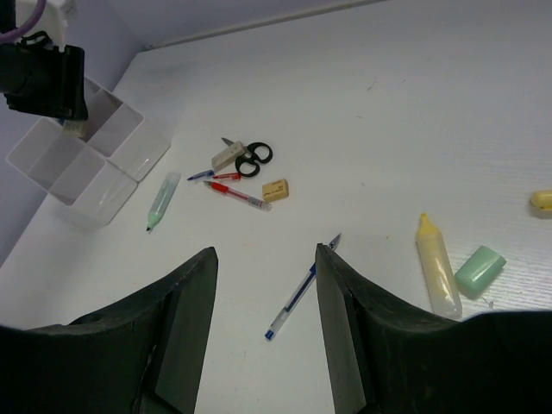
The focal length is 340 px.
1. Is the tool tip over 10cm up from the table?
Yes
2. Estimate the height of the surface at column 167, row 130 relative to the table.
0.0cm
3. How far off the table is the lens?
34.4cm
